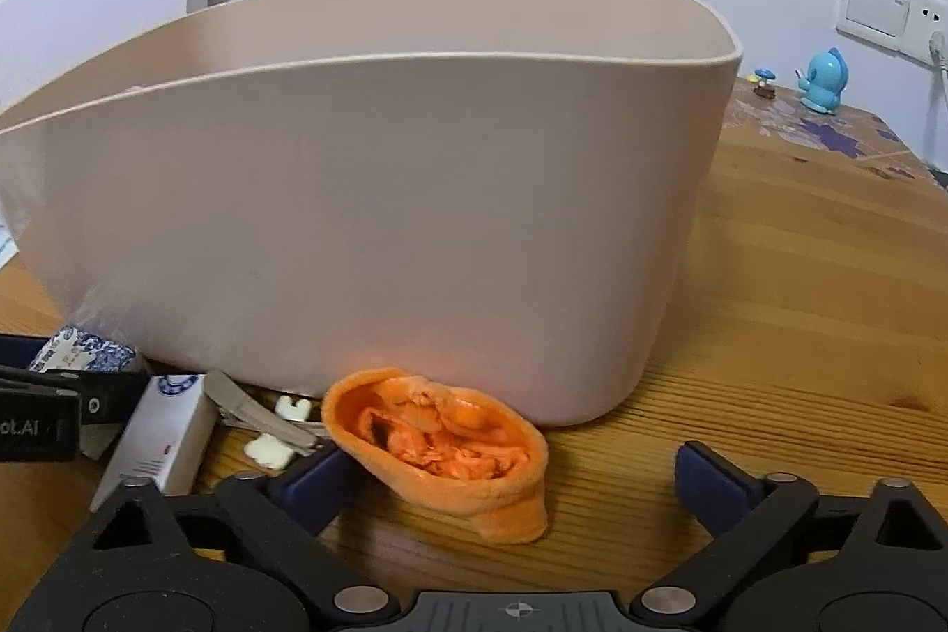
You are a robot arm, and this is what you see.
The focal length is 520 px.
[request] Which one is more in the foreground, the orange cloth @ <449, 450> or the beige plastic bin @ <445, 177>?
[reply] beige plastic bin
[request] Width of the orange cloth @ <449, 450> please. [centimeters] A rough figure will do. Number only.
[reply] 3
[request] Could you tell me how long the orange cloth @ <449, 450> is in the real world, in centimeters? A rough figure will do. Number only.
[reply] 6
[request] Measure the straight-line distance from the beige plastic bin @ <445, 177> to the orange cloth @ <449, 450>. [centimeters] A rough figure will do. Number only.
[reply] 7
